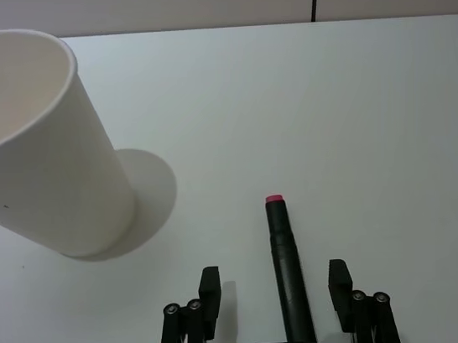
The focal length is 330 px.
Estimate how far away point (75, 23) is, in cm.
36.1
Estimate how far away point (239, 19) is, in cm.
35.8
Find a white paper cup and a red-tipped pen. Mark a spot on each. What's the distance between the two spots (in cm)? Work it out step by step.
White paper cup: pixel (51, 145), depth ~ 14.0 cm
Red-tipped pen: pixel (283, 257), depth ~ 20.2 cm
Gap across the image ~ 12.0 cm
Depth gap = 20.2 - 14.0 = 6.2 cm
Total distance = sqrt(gap across the image**2 + depth gap**2) = sqrt(12.0**2 + 6.2**2) = 13.5 cm
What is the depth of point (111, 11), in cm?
35.0
